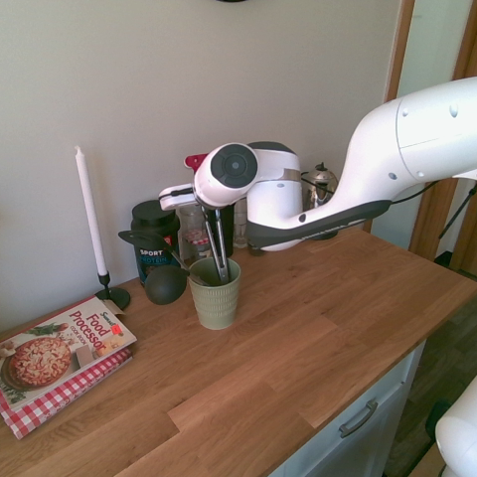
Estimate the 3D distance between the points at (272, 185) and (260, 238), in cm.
9.0
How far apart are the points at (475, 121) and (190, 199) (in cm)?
48.2
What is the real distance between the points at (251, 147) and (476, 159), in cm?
32.9
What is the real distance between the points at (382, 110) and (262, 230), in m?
0.254
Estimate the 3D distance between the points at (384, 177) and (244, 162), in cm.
20.4
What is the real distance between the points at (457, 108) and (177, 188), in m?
0.480
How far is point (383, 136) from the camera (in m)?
0.470
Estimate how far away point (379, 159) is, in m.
0.480
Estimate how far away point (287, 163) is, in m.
0.650
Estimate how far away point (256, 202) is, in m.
0.656
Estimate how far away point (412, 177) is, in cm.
47.6
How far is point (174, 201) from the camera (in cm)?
75.1
